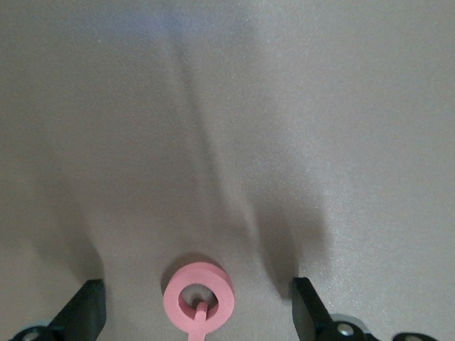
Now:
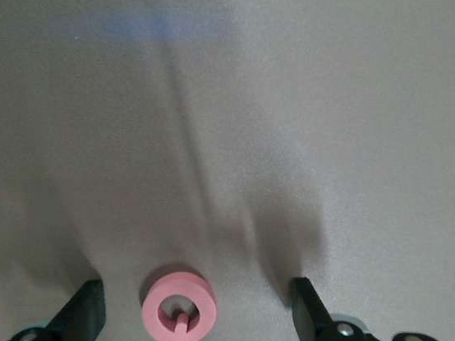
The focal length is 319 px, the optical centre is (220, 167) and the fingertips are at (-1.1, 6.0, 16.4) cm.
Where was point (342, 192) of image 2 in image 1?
[357, 184]
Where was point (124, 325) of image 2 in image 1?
[147, 313]
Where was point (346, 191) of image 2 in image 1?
[361, 183]
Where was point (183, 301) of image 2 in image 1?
[202, 290]
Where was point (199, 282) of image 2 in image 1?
[218, 272]
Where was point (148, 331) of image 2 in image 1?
[169, 318]
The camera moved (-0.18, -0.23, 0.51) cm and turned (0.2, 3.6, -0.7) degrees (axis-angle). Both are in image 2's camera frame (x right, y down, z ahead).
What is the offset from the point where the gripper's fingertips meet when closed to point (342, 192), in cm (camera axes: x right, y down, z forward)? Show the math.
Same point in image 1: (357, 184)
Lens distortion: small
Corrected for the turn = (357, 184) rotated by (-0.2, -3.6, 0.7) degrees = (334, 186)
Disparity in x = 334 - 342 = -8 px, too small to triangulate
Estimated depth ≈ 14.4 cm
Right of the camera = (x - centre x) · depth / focal length = (342 - 220) · 14.4 / 319 = 5.5 cm
Down from the camera = (y - centre y) · depth / focal length = (192 - 167) · 14.4 / 319 = 1.1 cm
From the fingertips = (right, down, depth) - fingertips = (5.5, 1.1, 14.4) - (-1.1, 6.0, 16.4) = (6.6, -4.9, -2.0) cm
Would the fingertips close on that exact spot? no
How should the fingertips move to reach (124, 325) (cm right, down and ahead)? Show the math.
Same point in image 1: (147, 313)
Lens distortion: small
Corrected for the turn = (147, 313) rotated by (-0.2, -3.6, 0.7) degrees = (124, 316)
Disparity in y = 316 - 325 = -9 px, too small to triangulate
Estimated depth ≈ 14.7 cm
Right of the camera = (x - centre x) · depth / focal length = (124 - 220) · 14.7 / 319 = -4.4 cm
Down from the camera = (y - centre y) · depth / focal length = (325 - 167) · 14.7 / 319 = 7.3 cm
From the fingertips = (right, down, depth) - fingertips = (-4.4, 7.3, 14.7) - (-1.1, 6.0, 16.4) = (-3.3, 1.3, -1.7) cm
Would the fingertips close on that exact spot? maybe
